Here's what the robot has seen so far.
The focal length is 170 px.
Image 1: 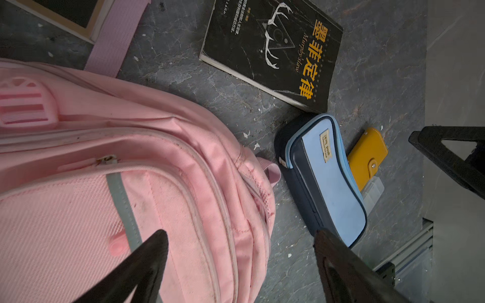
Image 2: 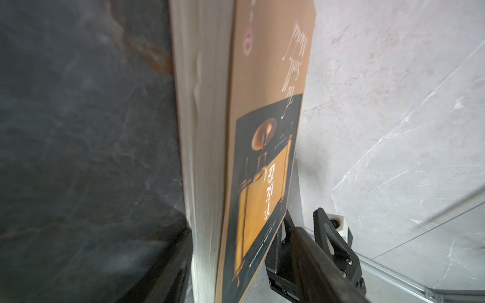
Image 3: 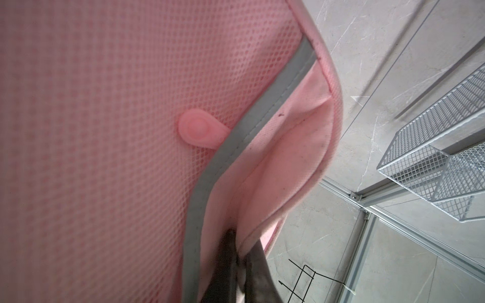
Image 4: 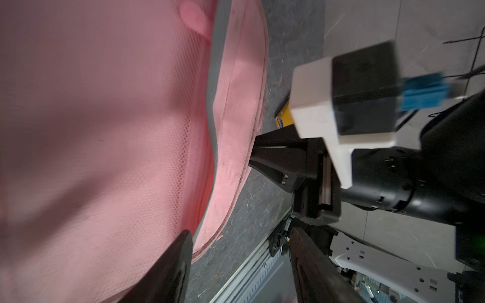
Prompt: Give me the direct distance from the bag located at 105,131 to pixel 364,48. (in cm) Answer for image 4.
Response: 13.3 cm

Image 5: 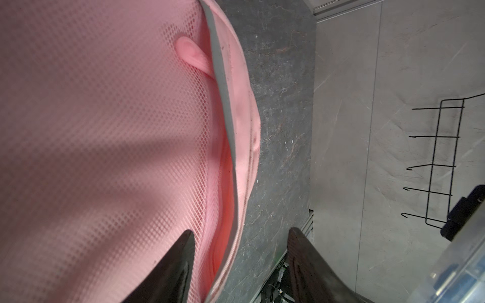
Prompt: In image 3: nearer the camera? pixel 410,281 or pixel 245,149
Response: pixel 245,149

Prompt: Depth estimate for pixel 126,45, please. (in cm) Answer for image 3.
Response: 4.7 cm

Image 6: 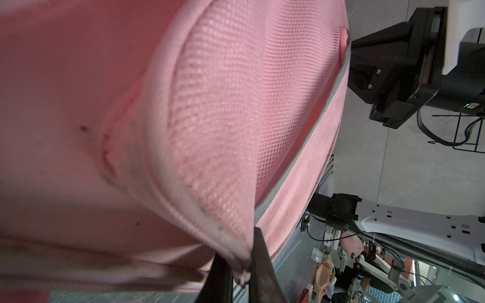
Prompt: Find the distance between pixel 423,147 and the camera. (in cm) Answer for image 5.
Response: 50.8 cm

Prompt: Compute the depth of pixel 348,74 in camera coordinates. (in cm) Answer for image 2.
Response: 18.1 cm

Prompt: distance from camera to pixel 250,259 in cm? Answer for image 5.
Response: 38.4 cm

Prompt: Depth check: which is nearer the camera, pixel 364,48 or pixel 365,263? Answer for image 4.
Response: pixel 364,48

